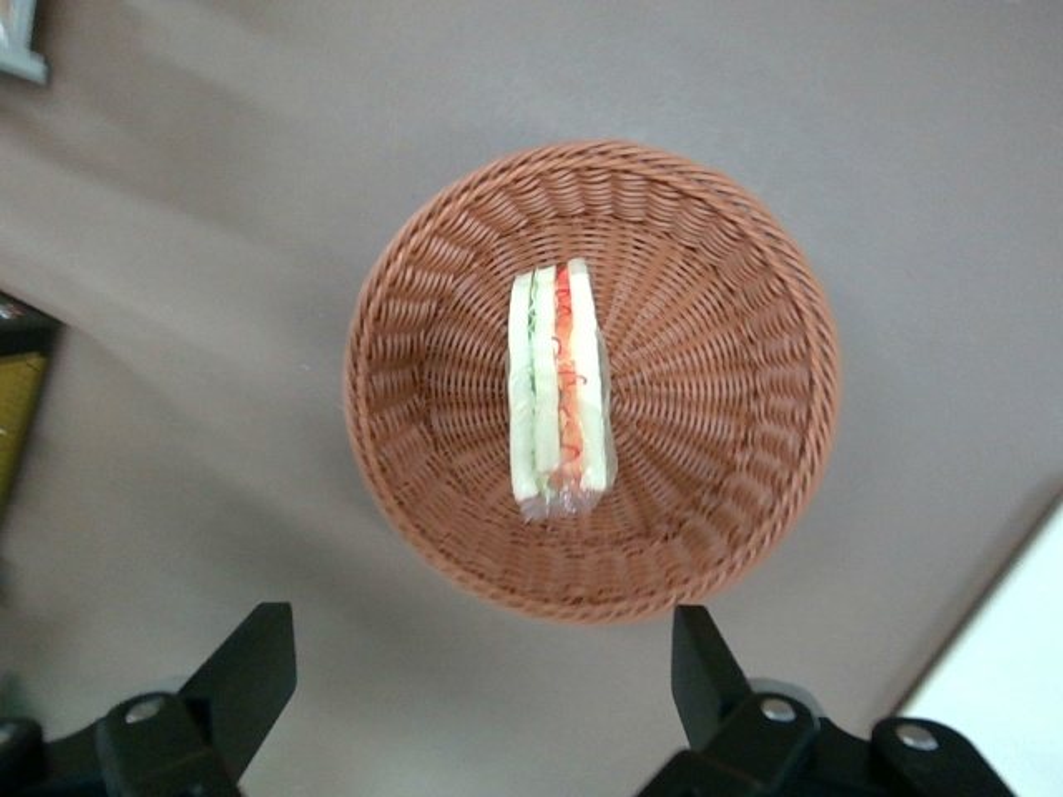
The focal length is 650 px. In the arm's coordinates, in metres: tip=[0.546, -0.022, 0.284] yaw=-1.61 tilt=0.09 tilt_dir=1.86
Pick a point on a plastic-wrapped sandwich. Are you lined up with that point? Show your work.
Plastic-wrapped sandwich: pixel (562, 457)
Where the gripper would land: (538, 448)
Offset right in the image: about 0.012 m
Offset up in the image: about -0.004 m
Image right, in the arm's axes = (cos(yaw), sin(yaw)) = (cos(-1.61), sin(-1.61)) = (-0.039, -0.999)
Image up, in the arm's axes = (-sin(yaw), cos(yaw)) = (0.999, -0.039)
Move = offset right * image right + offset up * image up = 0.012 * (-0.039, -0.999) + (-0.004) * (0.999, -0.039) = (-0.004, -0.012) m
New position = tip + move = (0.546, -0.022) + (-0.004, -0.012) = (0.542, -0.034) m
Distance to move = sqrt((-0.004)^2 + (-0.012)^2) = 0.013 m
Lined up (within 0.02 m)? 0.013 < 0.02, so yes
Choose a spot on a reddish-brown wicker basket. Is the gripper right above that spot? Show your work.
Reddish-brown wicker basket: pixel (715, 314)
Where the gripper would land: (538, 448)
Offset right in the image: about 0.104 m
Offset up in the image: about 0.060 m
Image right, in the arm's axes = (cos(yaw), sin(yaw)) = (cos(-1.61), sin(-1.61)) = (-0.039, -0.999)
Image up, in the arm's axes = (-sin(yaw), cos(yaw)) = (0.999, -0.039)
Move = offset right * image right + offset up * image up = 0.104 * (-0.039, -0.999) + 0.060 * (0.999, -0.039) = (0.056, -0.106) m
New position = tip + move = (0.546, -0.022) + (0.056, -0.106) = (0.602, -0.128) m
Distance to move = sqrt(0.056^2 + (-0.106)^2) = 0.120 m
Lined up (within 0.02 m)? 0.120 >= 0.02, so no
